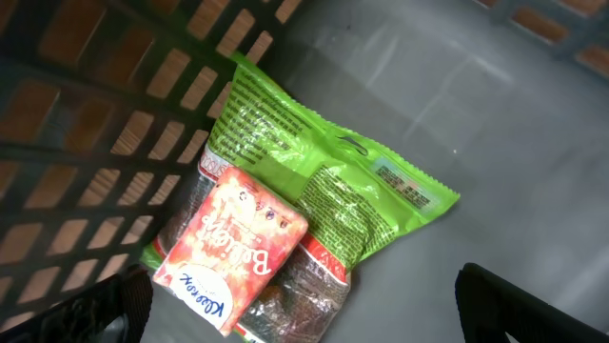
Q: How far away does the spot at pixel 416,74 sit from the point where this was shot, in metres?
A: The camera is 0.187 m from the spot at pixel 416,74.
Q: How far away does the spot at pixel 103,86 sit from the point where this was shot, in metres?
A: Looks like 0.128 m.
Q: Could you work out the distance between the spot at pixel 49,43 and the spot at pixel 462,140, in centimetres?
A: I'd say 19.6 cm.
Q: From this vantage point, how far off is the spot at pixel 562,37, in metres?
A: It's roughly 0.143 m from the lens.
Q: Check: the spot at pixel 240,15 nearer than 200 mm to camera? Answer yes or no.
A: yes
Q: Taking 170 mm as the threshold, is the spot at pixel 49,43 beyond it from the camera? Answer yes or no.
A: no
